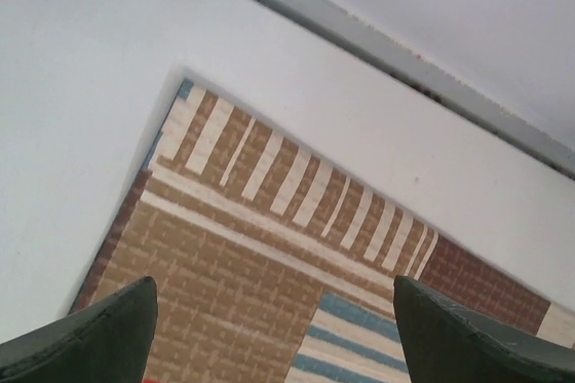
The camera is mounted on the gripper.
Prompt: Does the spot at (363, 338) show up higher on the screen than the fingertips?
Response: no

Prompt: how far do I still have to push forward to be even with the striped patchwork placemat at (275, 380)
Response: 1.3 in

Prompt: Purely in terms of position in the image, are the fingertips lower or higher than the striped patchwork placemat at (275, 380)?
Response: higher

